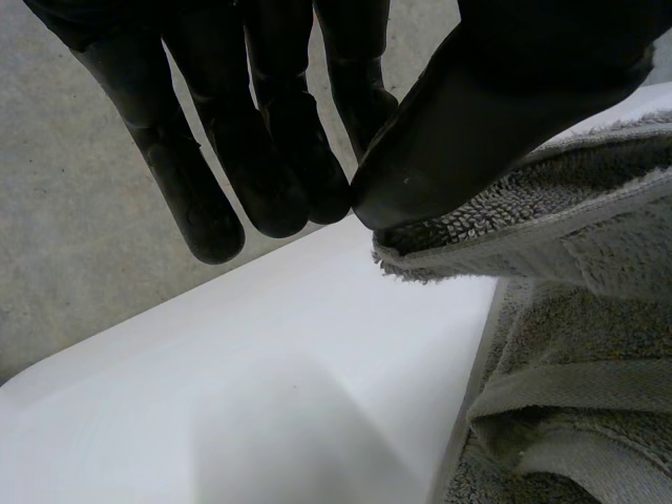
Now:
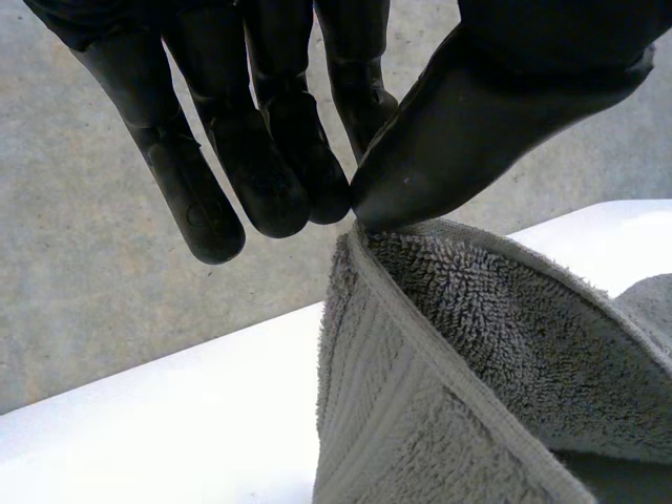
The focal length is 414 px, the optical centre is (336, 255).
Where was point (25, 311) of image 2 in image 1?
[36, 261]
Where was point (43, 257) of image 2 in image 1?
[43, 204]
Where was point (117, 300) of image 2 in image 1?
[126, 242]
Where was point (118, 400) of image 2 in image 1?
[144, 335]
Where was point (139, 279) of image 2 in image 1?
[144, 218]
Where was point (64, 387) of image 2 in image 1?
[90, 332]
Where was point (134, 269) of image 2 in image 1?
[138, 208]
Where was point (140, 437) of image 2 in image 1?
[171, 359]
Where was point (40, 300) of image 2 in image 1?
[49, 249]
